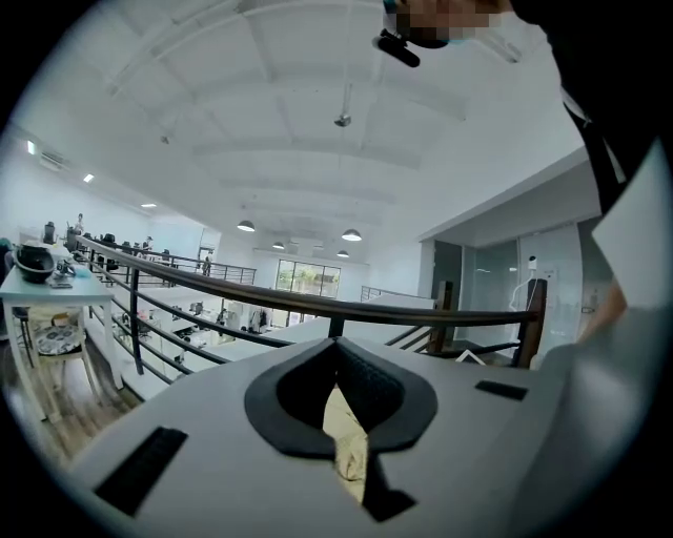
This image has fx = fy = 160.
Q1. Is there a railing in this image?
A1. Yes.

